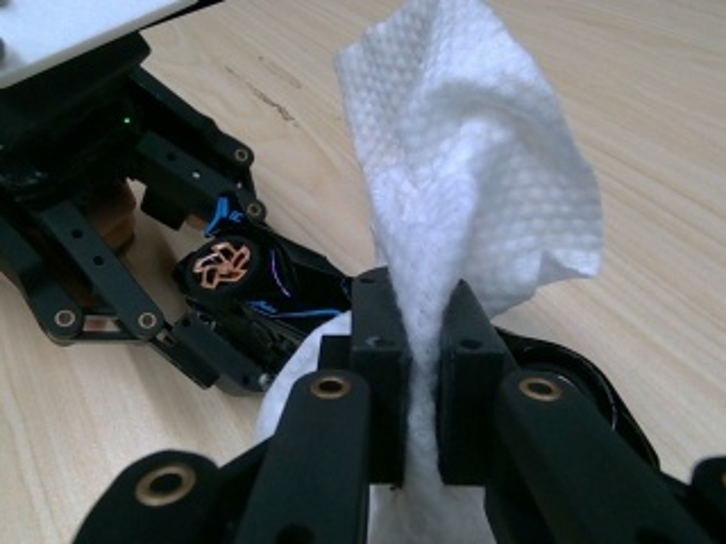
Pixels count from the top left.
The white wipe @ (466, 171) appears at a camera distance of 10 cm.
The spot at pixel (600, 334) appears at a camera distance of 19 cm.
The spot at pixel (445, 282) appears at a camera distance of 9 cm.
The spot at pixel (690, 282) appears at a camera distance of 20 cm.
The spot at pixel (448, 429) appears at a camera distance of 8 cm.
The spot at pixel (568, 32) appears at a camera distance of 34 cm.
